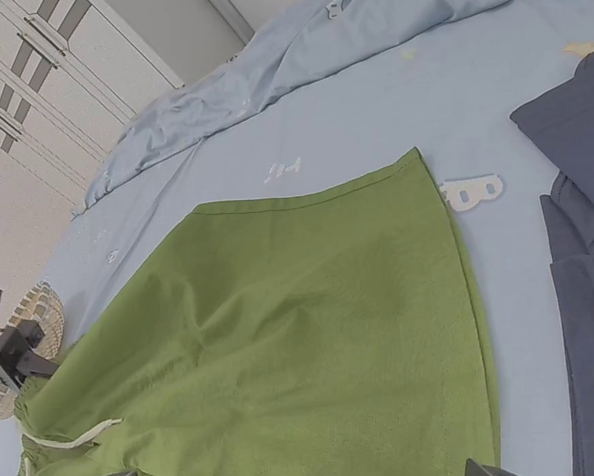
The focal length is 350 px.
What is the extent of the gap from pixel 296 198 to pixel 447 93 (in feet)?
0.60

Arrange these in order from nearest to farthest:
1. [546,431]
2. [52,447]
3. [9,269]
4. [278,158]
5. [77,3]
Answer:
[546,431], [52,447], [278,158], [77,3], [9,269]

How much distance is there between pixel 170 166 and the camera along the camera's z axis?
73.4cm

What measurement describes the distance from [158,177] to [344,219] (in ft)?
1.91

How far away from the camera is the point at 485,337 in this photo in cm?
16.4

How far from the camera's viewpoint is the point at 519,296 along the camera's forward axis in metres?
0.17

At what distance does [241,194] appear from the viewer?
440mm

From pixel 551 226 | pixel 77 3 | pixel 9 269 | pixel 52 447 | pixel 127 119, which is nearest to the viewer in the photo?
pixel 551 226

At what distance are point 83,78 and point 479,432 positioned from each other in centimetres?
175.7

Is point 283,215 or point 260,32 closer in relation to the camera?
point 283,215

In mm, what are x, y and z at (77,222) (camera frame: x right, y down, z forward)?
(-793, -78, 1160)

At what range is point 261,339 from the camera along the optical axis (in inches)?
9.71

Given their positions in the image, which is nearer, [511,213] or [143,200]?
[511,213]

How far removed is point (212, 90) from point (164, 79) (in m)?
0.75

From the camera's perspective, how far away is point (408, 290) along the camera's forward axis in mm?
209

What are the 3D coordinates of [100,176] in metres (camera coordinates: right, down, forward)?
(-0.629, -0.215, 1.061)

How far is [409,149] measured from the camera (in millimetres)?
307

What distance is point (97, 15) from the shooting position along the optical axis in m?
1.10

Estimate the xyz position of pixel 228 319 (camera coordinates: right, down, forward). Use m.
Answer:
(-0.056, 0.065, 0.277)

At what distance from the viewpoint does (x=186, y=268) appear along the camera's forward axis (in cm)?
30.3

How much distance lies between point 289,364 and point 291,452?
0.199 ft

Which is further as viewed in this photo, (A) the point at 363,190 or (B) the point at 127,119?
(B) the point at 127,119

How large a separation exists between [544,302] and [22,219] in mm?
2684
